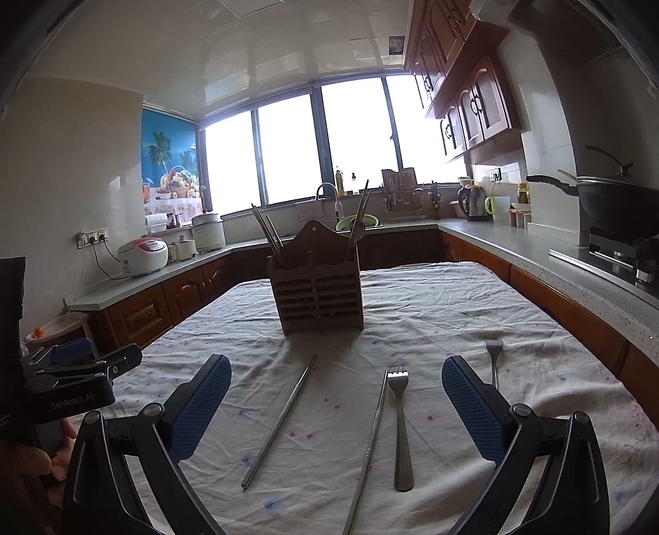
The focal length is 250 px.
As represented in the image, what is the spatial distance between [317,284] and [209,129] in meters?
2.845

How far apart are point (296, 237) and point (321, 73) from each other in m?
2.290

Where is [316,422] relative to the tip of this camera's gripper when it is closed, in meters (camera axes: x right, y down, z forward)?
(-0.019, 0.105, 0.100)

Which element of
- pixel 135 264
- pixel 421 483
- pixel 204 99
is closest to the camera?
pixel 421 483

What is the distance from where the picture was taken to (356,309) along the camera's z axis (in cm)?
41.3

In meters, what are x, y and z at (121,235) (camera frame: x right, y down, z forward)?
(-1.449, -0.322, 1.244)

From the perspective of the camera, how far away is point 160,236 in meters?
1.631

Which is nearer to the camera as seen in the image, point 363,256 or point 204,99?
point 363,256

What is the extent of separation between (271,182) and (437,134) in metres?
1.640

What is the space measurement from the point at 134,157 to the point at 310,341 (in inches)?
79.33

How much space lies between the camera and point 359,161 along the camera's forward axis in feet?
6.943

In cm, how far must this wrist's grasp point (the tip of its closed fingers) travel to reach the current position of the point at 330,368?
20.5

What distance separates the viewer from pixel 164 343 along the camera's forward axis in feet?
1.426

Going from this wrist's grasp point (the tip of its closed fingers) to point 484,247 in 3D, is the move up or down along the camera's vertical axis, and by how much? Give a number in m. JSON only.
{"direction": "up", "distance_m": 0.155}

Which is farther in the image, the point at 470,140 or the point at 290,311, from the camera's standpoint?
the point at 470,140

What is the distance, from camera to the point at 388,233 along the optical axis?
1517 mm

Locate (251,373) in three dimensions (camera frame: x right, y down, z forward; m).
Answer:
(-0.116, 0.126, 0.323)

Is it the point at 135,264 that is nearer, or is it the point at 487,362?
the point at 487,362

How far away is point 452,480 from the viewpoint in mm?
132

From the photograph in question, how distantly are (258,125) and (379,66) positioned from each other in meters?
1.337

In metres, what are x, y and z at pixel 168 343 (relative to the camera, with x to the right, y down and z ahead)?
(-0.345, 0.126, 0.435)

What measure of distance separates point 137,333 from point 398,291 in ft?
3.693

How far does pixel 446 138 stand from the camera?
1.644 meters

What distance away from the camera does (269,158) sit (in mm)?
2250

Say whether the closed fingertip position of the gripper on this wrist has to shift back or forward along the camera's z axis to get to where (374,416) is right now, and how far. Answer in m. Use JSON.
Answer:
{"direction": "forward", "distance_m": 0.097}

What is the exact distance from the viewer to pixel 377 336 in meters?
0.388

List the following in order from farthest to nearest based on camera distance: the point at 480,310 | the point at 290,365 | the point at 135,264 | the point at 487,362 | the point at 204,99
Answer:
the point at 204,99 → the point at 135,264 → the point at 480,310 → the point at 290,365 → the point at 487,362
